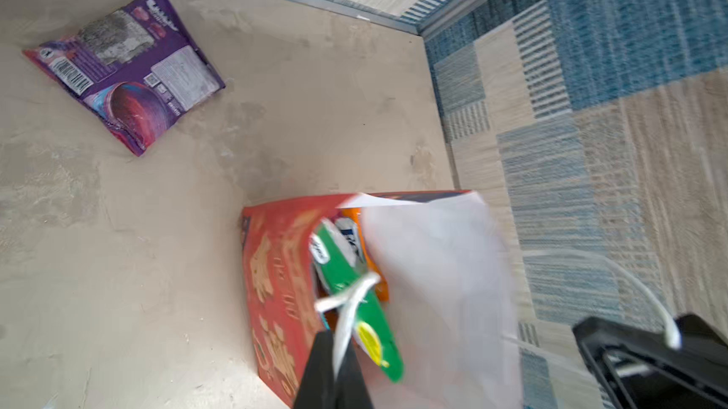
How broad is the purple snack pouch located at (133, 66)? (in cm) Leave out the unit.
14.2
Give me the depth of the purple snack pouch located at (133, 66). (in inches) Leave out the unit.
12.5
